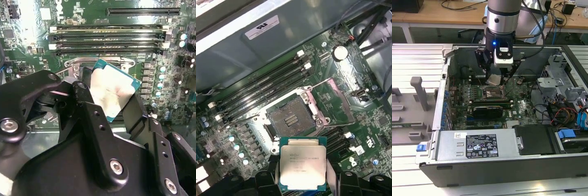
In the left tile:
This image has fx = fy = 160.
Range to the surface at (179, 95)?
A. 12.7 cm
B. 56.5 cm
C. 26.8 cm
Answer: C
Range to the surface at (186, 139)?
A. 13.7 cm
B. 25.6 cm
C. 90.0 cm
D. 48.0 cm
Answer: B
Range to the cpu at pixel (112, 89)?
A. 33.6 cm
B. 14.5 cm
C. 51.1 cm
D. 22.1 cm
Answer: B
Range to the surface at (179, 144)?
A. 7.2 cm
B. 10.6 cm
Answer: B
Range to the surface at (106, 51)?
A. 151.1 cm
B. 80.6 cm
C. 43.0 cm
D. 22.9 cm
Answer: D
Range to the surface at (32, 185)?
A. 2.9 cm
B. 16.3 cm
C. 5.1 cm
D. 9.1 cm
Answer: C
